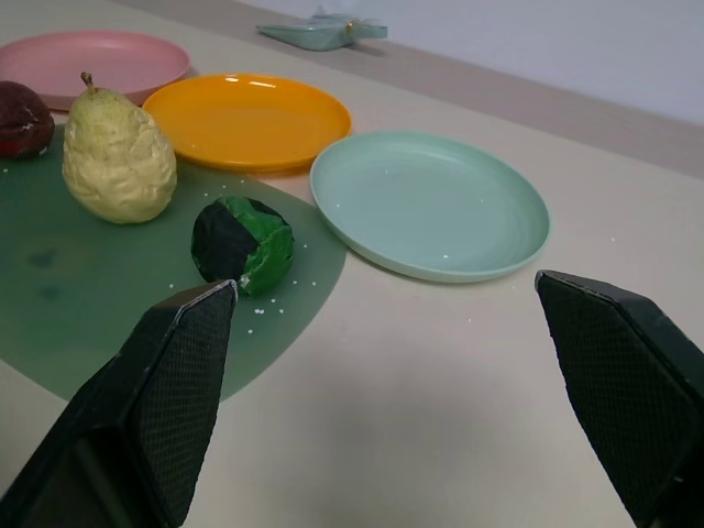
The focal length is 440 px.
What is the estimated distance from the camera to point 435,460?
0.209 meters

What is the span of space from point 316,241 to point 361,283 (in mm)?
49

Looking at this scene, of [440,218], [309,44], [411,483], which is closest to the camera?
[411,483]

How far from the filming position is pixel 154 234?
298mm

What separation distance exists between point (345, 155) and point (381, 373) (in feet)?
0.728

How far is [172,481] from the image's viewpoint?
6.6cm

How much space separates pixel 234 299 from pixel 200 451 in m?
0.033

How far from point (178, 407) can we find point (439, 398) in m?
0.190

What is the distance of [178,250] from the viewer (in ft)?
0.953

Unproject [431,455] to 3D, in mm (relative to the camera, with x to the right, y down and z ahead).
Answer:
(41, 94, 211)

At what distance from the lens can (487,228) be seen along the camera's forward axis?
0.349 meters

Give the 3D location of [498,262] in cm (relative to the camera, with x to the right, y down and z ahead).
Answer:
(10.8, 0.0, 31.1)

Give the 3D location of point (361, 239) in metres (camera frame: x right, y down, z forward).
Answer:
(0.010, -0.017, 0.318)

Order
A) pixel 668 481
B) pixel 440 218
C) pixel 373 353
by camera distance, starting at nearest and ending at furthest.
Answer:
pixel 668 481 → pixel 373 353 → pixel 440 218

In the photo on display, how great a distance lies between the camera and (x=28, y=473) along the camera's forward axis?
0.051 meters

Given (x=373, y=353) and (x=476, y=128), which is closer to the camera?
(x=373, y=353)

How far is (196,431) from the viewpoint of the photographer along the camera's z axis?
0.075 m

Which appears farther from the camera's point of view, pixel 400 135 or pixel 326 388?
pixel 400 135

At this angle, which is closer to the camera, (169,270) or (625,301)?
(625,301)

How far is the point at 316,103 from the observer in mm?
470

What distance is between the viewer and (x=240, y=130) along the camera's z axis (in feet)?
1.392

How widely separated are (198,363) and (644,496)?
0.248ft

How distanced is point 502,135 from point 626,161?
5.73 inches
